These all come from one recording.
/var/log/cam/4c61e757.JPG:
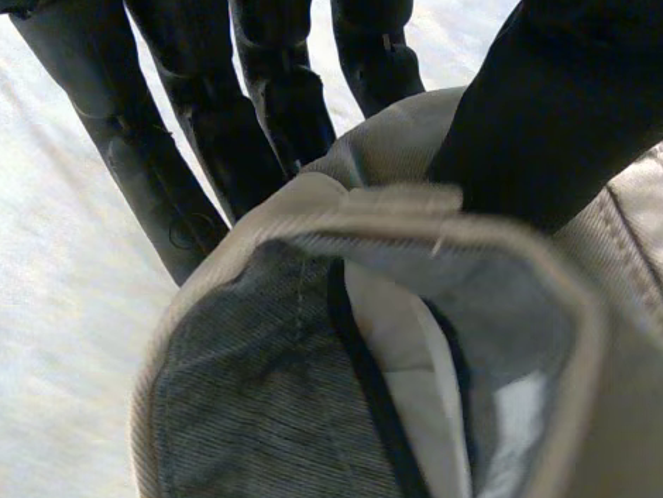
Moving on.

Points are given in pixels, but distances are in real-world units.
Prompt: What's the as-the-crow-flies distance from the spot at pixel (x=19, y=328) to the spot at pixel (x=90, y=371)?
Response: 3.6 inches

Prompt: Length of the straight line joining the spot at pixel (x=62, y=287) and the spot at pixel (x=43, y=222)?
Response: 3.4 inches

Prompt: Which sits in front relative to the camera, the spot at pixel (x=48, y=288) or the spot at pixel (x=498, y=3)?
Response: The spot at pixel (x=48, y=288)

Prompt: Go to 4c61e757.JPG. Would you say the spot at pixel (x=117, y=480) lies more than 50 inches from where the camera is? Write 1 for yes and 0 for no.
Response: 0

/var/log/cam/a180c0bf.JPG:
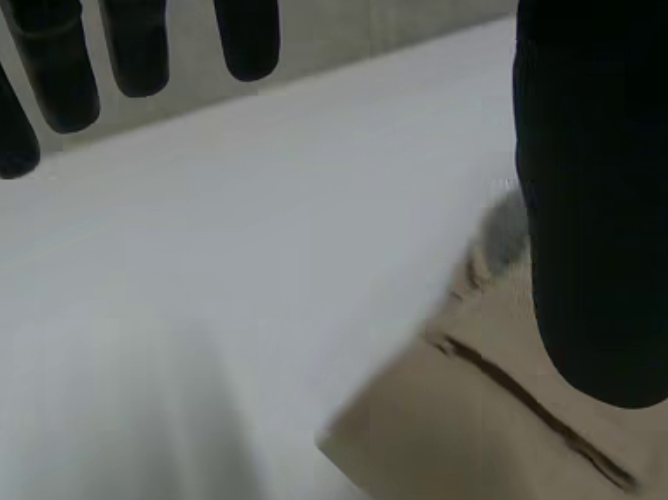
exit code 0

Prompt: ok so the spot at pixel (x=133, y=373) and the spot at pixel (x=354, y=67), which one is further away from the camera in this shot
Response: The spot at pixel (x=354, y=67)

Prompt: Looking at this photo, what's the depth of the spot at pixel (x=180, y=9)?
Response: 27.3 inches

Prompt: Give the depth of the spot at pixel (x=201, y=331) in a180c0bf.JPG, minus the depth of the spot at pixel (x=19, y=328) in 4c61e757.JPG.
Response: -10.1 inches

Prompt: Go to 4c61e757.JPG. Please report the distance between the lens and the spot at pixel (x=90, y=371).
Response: 24.5 inches

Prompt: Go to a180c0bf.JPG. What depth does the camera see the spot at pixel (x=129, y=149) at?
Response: 26.3 inches

